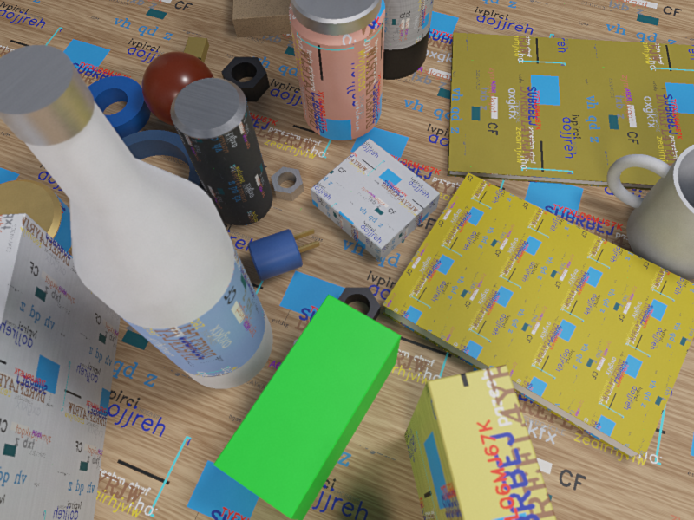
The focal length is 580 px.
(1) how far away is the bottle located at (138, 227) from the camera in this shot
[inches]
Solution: roughly 10.0 in
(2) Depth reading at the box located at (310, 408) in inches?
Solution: roughly 14.5 in
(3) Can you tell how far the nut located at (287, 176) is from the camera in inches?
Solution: roughly 20.6 in
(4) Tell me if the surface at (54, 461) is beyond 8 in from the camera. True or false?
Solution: true
